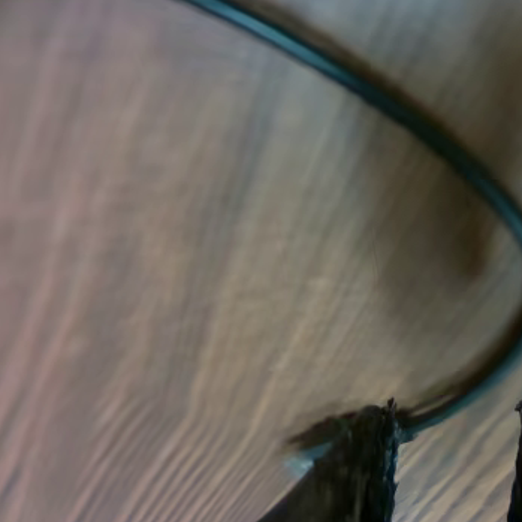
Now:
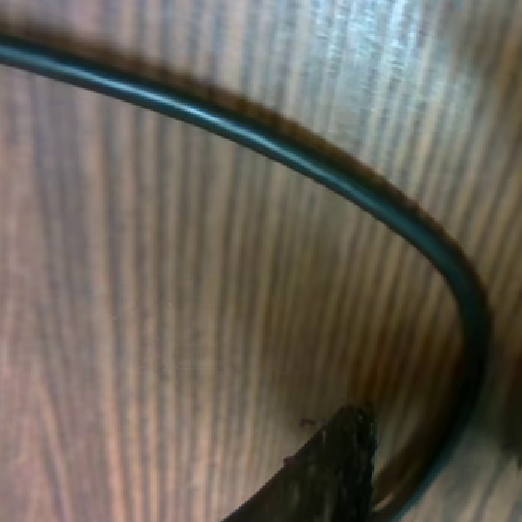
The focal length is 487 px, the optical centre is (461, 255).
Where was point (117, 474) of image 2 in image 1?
[212, 346]
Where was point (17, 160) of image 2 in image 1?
[222, 97]
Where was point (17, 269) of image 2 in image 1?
[189, 176]
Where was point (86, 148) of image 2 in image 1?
[283, 103]
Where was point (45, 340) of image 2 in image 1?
[191, 233]
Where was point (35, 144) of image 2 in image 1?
[242, 89]
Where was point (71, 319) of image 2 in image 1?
[219, 223]
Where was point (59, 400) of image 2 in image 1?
[185, 280]
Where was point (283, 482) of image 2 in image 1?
on the gripper
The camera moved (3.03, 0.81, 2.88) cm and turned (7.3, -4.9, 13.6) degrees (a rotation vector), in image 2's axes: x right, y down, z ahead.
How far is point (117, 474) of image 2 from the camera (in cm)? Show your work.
In image 1: (212, 346)
Lens distortion: too large to triangulate
Depth ≈ 11.3 cm
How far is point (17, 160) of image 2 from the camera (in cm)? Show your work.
In image 1: (222, 97)
Lens distortion: too large to triangulate
Depth ≈ 8.6 cm
